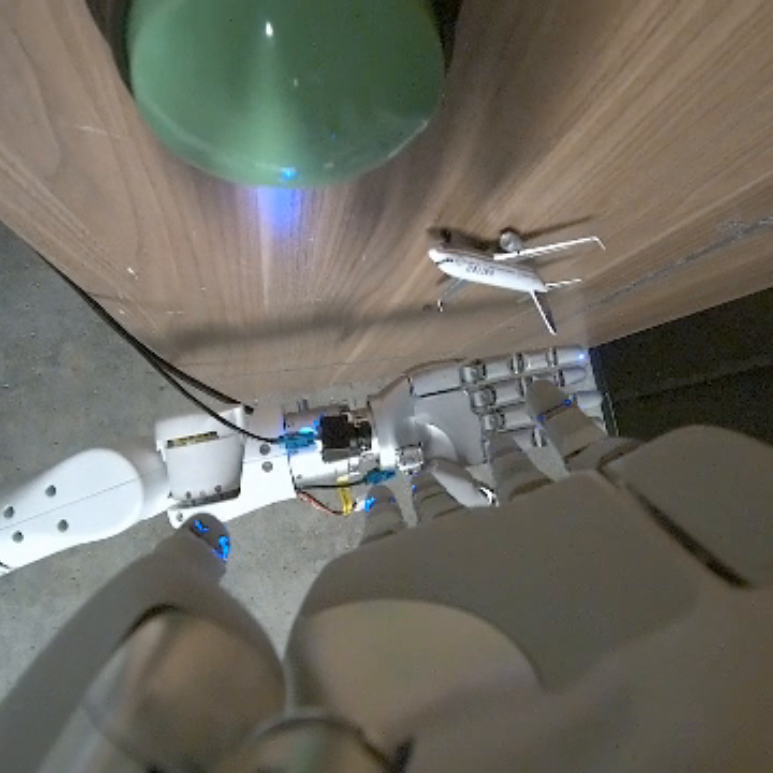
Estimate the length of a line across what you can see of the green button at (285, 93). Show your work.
Real size: about 6.7 cm
Opposite edges: (134, 93), (439, 93)
Size in pixels = 439 - 134 = 305 px
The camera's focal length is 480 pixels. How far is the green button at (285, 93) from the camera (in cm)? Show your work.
Distance = focal length * real size / size in pixels = 480 * 6.7 / 305 = 10.5 cm
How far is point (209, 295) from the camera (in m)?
0.32
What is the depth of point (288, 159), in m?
0.12
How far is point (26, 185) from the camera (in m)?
0.18
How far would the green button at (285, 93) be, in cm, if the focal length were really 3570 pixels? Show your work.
Distance = focal length * real size / size in pixels = 3570 * 6.7 / 305 = 78.4 cm
